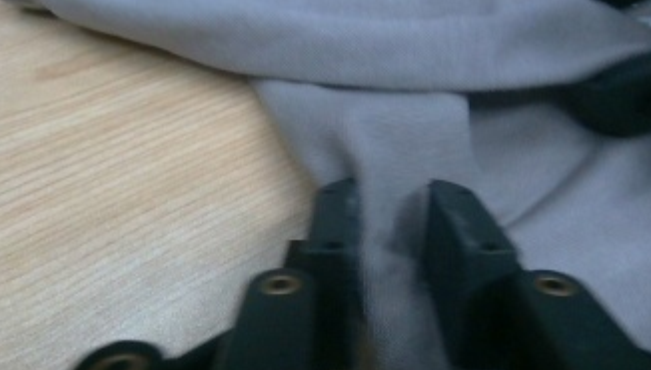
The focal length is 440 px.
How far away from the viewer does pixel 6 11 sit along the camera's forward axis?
6.51 inches

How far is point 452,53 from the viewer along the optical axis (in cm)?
12.8

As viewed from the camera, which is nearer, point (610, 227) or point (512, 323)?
point (512, 323)

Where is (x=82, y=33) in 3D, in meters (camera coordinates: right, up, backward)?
(-0.084, 0.053, -0.159)

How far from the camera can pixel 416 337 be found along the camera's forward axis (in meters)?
0.09

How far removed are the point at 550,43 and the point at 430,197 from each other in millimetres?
82

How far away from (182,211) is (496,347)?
0.290 feet

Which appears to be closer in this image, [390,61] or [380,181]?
[380,181]

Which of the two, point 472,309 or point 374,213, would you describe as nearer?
point 472,309

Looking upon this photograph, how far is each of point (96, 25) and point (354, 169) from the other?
0.11 meters

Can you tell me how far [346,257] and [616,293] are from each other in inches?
2.57

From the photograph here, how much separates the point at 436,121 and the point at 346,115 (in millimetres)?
24

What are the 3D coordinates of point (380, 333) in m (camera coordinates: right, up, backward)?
(0.011, -0.030, -0.087)

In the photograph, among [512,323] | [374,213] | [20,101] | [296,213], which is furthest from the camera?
[20,101]

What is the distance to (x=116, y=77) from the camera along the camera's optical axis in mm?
148

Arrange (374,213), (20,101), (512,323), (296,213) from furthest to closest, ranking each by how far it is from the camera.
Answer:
(20,101)
(296,213)
(374,213)
(512,323)

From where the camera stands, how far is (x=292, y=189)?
12.2 cm

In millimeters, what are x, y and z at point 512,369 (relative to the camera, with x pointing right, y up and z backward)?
(29, -28, -64)

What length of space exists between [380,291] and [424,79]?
0.07 m

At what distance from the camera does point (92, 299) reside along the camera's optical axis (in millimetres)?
111

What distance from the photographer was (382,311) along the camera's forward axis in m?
0.09

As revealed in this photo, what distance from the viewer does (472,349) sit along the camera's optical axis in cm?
7.3

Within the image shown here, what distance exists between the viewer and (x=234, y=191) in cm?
12.6
